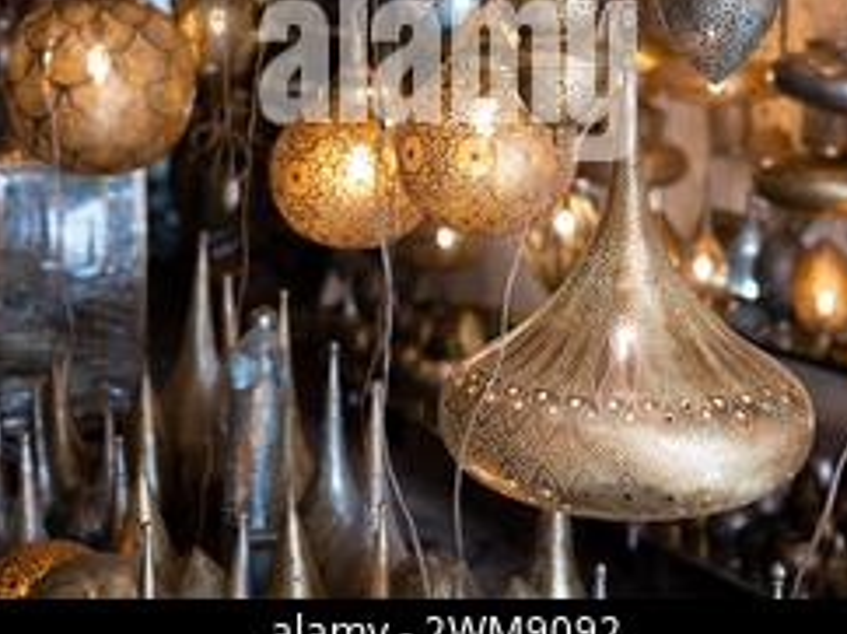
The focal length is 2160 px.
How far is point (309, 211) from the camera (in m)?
2.831
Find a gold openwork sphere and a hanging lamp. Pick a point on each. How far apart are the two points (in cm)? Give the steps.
Gold openwork sphere: pixel (99, 78), depth ≈ 299.2 cm
Hanging lamp: pixel (628, 387), depth ≈ 206.7 cm
Difference across the image ≈ 72.4 cm
Depth difference = 299.2 - 206.7 = 92.5 cm
Distance = sqrt(difference across the image^2 + depth difference^2) = sqrt(72.4^2 + 92.5^2) = 117.5 cm
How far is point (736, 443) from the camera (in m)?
2.042
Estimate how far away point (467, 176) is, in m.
2.559
